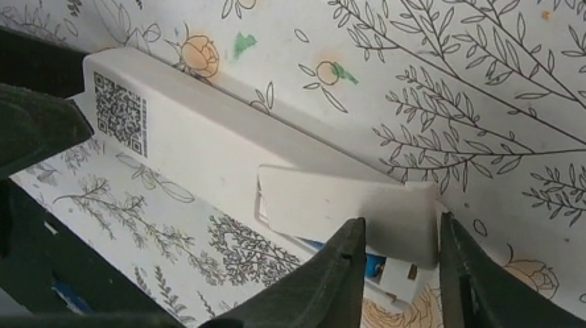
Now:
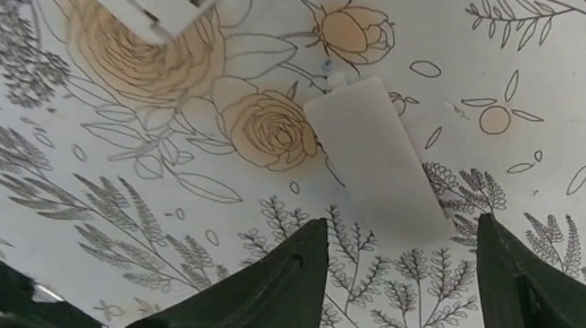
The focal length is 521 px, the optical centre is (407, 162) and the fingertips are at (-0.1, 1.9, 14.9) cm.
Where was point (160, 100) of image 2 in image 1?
out of view
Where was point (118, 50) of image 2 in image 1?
[376, 313]
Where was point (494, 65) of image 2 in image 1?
out of view
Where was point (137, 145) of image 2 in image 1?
out of view
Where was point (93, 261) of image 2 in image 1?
out of view
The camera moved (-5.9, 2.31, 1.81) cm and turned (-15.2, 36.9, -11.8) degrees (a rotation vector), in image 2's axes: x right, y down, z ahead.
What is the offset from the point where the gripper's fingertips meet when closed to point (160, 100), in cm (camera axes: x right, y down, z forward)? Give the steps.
In image 1: out of view, so can't triangulate
Depth ~ 14.7 cm
Right of the camera = (x - centre x) * depth / focal length = (160 - 407) * 14.7 / 521 = -7.0 cm
Down from the camera = (y - centre y) * depth / focal length = (100 - 162) * 14.7 / 521 = -1.7 cm
Offset = (right, down, depth) - fingertips = (-7.0, -1.7, 14.7) - (-0.1, 1.9, 14.9) = (-6.9, -3.6, -0.2) cm
Is that point where the fingertips would close? no
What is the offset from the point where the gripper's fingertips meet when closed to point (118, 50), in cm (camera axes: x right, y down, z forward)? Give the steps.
In image 1: (376, 313)
Lens distortion: small
Corrected for the turn = (376, 313) rotated by (15.2, -36.9, 11.8) degrees = (-50, 137)
Disparity in x = -50 - 118 = -168 px
Pixels from centre = -50 - 407 = -457 px
Depth = (focal length * move right - pixels from centre * move ahead) / disparity = (521 * (-5.9) - (-457) * 1.81) / (-168) = (-3073.9 - (-827.17)) / (-168) = -2246.73 / (-168) = 13.4 cm
Right of the camera = (x - centre x) * depth / focal length = (118 - 407) * 13.4 / 521 = -7.4 cm
Down from the camera = (y - centre y) * depth / focal length = (50 - 162) * 13.4 / 521 = -2.9 cm
Offset = (right, down, depth) - fingertips = (-7.4, -2.9, 13.4) - (-0.1, 1.9, 14.9) = (-7.3, -4.8, -1.5) cm
Is that point where the fingertips would close? no
